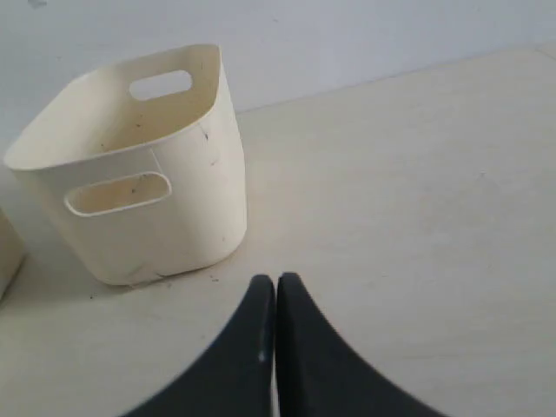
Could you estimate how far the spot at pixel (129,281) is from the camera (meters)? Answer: Roughly 0.389 m.
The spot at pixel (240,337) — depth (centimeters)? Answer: Roughly 8.5 cm.
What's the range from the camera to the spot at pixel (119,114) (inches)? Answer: Roughly 20.9 in.
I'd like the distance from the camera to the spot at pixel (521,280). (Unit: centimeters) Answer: Roughly 31.0 cm.
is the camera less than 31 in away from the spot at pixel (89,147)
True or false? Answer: True.
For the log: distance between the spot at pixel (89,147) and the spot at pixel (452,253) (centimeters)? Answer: Roughly 38.8 cm.
